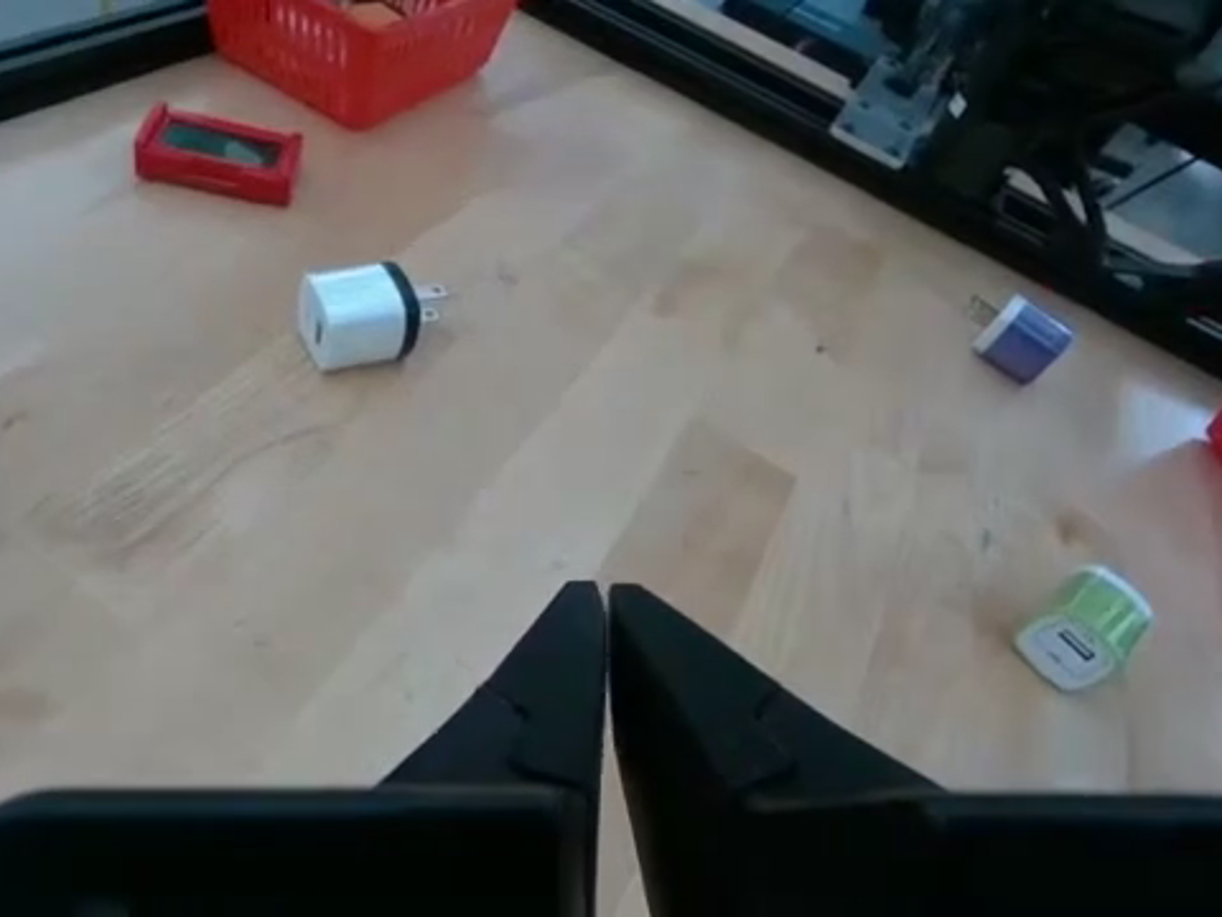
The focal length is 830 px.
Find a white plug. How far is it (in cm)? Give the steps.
Position in the image: (357, 314)
Edge pixels: (363, 267), (378, 362)
Span in pixels = sqrt((378 - 363)^2 + (362 - 267)^2) = 96 px
Physical span: about 3.3 cm
Depth = focal length * physical span / span in pixels = 830 * 3.3 / 96 = 28.5 cm
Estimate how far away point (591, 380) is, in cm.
32.8
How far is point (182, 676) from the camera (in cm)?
21.0
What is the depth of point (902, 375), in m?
0.392
